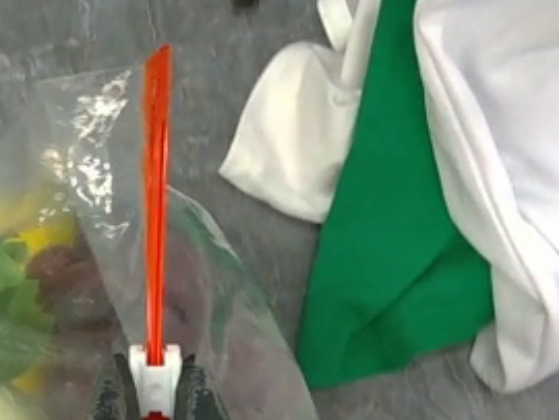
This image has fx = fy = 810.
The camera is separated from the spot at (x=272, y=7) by 0.424 meters.
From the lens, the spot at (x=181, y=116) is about 0.398 meters away.
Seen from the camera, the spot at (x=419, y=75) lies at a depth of 0.359 meters.
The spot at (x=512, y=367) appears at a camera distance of 0.386 meters.
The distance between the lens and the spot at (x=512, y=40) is 0.318 meters.
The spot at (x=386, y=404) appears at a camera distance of 0.397 meters.
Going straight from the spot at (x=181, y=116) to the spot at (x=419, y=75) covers 0.114 meters.
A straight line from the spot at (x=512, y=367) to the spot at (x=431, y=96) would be 0.140 meters long.
